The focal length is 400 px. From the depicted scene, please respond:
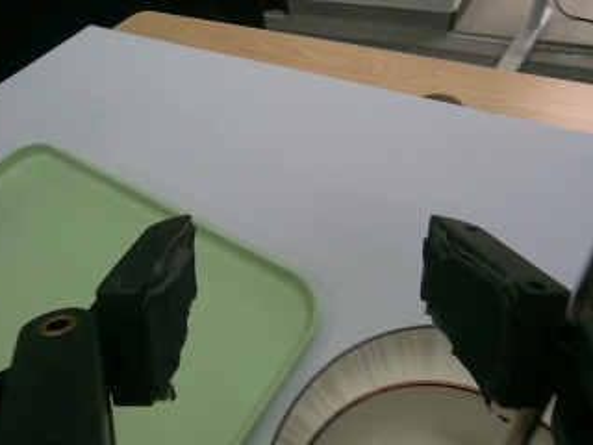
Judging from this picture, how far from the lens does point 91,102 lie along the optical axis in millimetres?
468

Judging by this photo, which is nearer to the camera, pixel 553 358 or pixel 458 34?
pixel 553 358

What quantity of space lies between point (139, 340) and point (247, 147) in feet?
1.061

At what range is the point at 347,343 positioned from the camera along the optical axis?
25.1 cm

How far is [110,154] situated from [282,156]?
0.182 metres

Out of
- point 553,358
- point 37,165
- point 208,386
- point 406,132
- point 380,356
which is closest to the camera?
point 553,358

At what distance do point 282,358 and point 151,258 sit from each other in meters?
0.187

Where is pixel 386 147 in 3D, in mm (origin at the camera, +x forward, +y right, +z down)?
(352, 77, -65)

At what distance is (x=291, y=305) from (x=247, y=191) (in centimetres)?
11.6

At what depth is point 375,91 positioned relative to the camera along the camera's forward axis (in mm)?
402

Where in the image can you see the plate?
(375, 390)

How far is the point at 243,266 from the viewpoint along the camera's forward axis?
0.292 m

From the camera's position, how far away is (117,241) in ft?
1.064

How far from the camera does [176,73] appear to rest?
480mm

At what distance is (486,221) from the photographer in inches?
11.53

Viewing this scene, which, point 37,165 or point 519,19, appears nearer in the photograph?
point 37,165

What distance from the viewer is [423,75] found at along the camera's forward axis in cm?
44.2

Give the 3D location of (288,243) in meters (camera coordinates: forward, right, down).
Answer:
(0.304, -0.007, 0.016)
